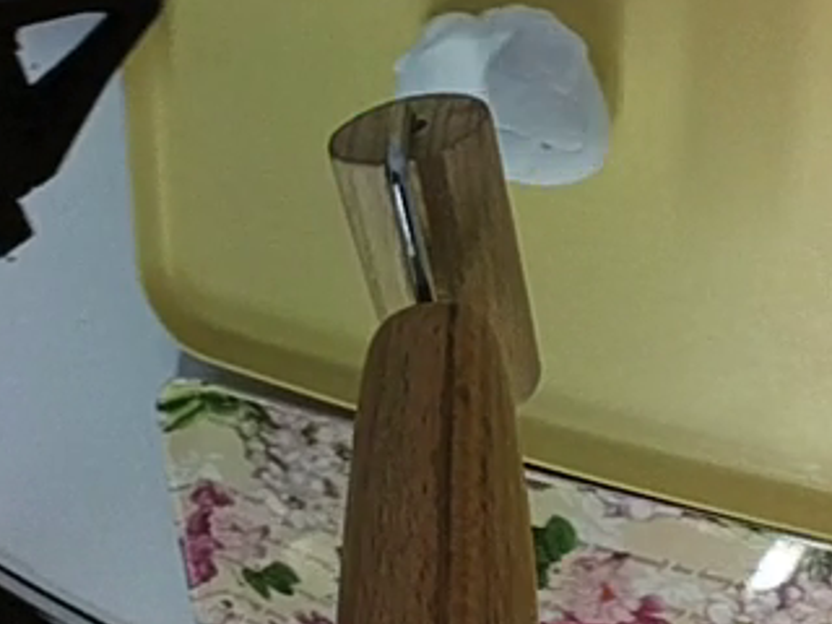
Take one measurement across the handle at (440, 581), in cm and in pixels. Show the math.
True size ≈ 2.2 cm
Edge pixels: (341, 581), (534, 581)
Size in pixels = 534 − 341 = 193 px
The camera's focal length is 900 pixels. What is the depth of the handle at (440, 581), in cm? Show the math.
Depth = focal length × true size / size in pixels = 900 × 2.2 / 193 = 10.3 cm
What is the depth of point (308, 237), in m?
0.31
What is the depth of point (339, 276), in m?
0.31
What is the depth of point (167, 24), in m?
0.31
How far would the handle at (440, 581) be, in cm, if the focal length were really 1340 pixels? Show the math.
Depth = focal length × true size / size in pixels = 1340 × 2.2 / 193 = 15.3 cm
